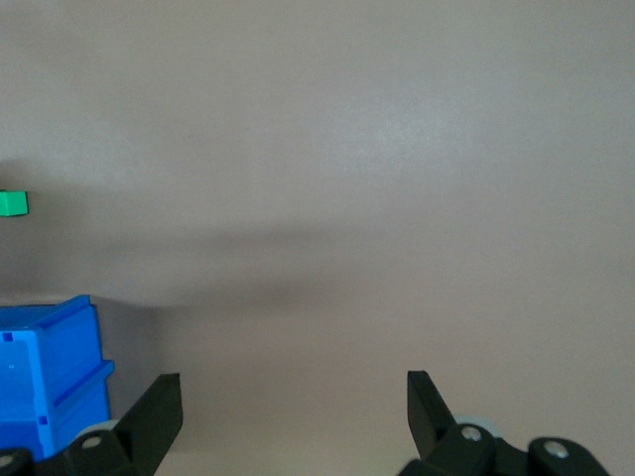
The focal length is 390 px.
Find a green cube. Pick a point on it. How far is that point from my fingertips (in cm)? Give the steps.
Where the fingertips would meet: pixel (294, 379), depth ≈ 16.4 cm
Green cube: pixel (13, 202), depth ≈ 58.5 cm
Forward = object depth - fingertip depth = 58.5 - 16.4 = 42.1 cm
Right of the fingertips ≈ -46.1 cm
Down from the fingertips ≈ -11.6 cm
Total distance = √(forward² + right² + down²) = √(42.1² + (-46.1)² + (-11.6)²) = 63.5 cm
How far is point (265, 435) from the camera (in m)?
0.654
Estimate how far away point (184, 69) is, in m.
0.560
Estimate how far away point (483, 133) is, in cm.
55.2
